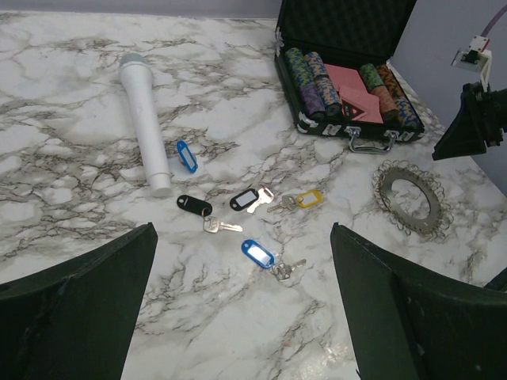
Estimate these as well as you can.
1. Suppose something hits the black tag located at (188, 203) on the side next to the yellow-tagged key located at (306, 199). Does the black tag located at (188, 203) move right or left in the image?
Left
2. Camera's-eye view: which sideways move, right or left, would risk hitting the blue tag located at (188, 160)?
Left
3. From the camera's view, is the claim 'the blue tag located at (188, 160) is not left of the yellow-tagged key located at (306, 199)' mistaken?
Yes
